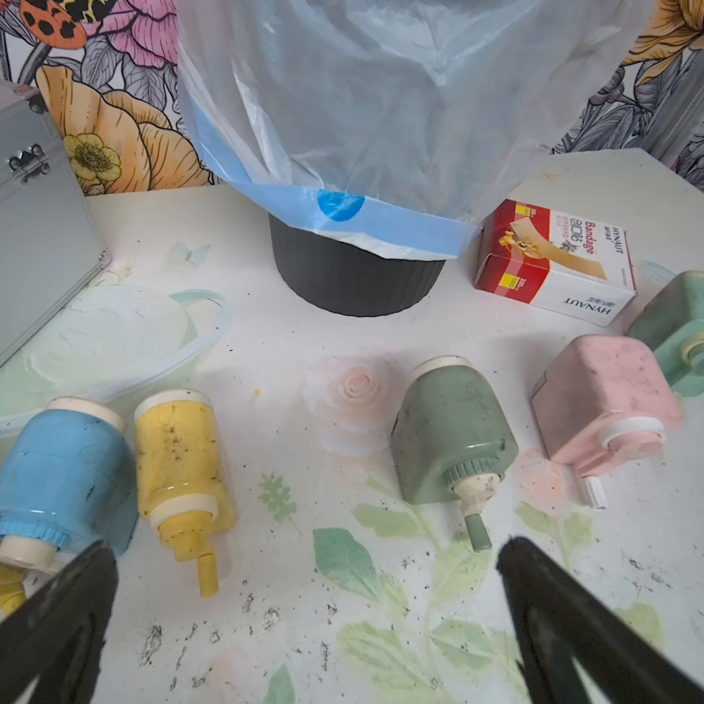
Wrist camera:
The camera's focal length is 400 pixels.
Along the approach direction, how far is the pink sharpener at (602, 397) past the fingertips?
~15.1 centimetres

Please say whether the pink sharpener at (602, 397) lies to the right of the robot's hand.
yes

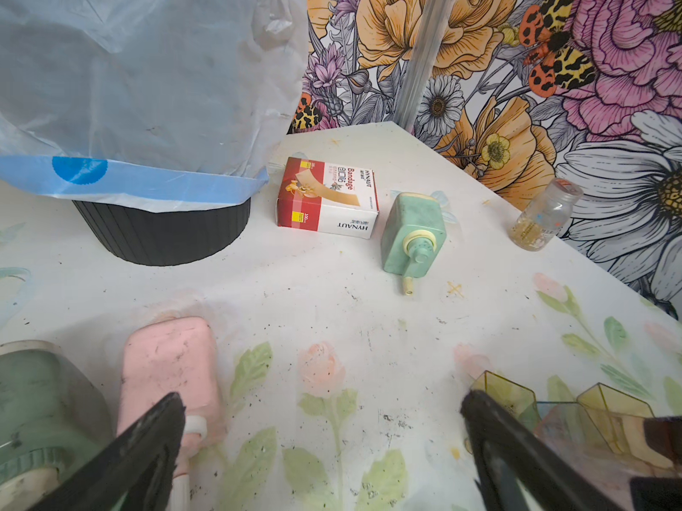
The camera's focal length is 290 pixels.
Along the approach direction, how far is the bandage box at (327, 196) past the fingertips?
~31.1 centimetres

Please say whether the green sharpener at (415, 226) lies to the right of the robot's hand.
yes

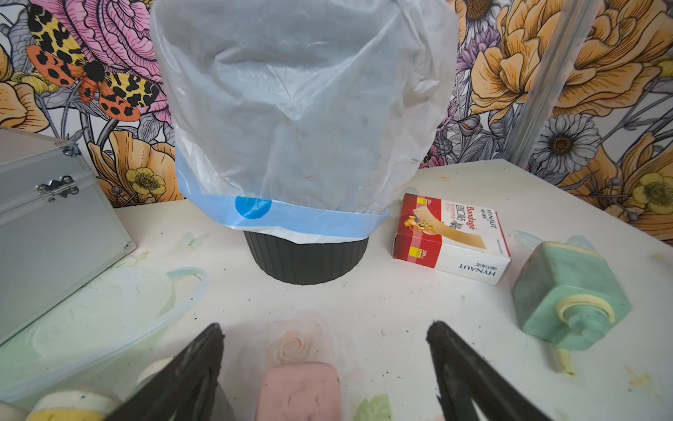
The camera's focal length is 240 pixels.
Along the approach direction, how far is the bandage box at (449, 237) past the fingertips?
~19.5 centimetres

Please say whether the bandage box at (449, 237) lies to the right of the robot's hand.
yes

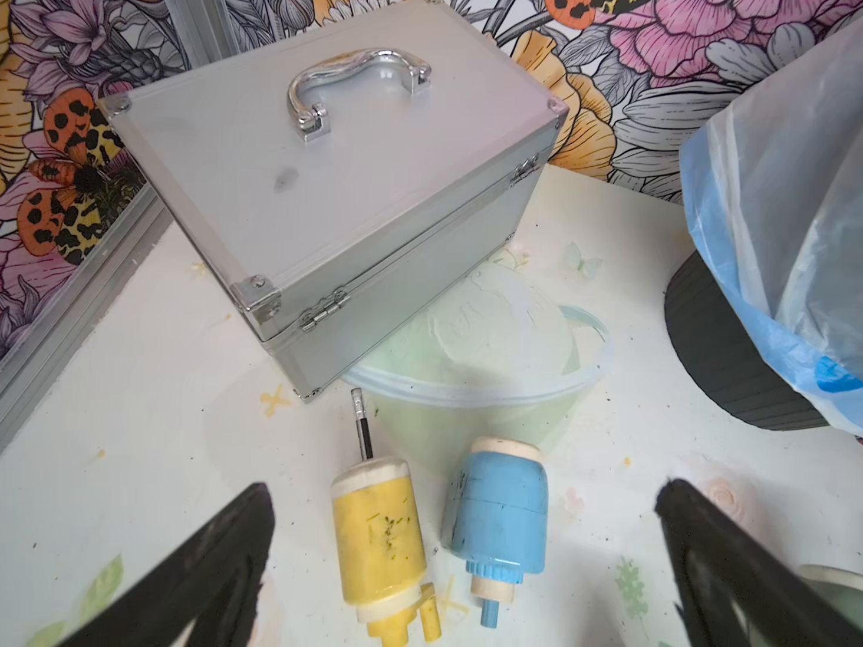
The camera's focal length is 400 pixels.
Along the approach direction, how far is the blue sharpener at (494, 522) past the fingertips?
~8.2 centimetres

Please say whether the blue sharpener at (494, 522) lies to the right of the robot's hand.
yes

